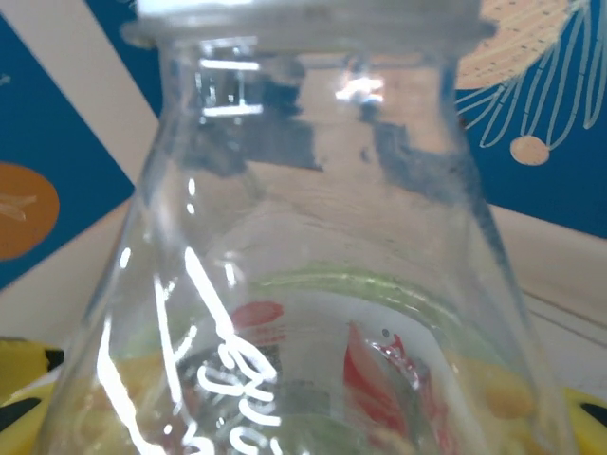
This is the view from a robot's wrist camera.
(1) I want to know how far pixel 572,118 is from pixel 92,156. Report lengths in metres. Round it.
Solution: About 0.68 meters.
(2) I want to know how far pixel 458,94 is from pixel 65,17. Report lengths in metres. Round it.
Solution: About 0.57 meters.
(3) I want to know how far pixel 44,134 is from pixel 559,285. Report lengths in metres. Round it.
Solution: About 0.77 meters.
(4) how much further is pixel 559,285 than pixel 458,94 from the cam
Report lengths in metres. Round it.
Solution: About 0.07 meters.
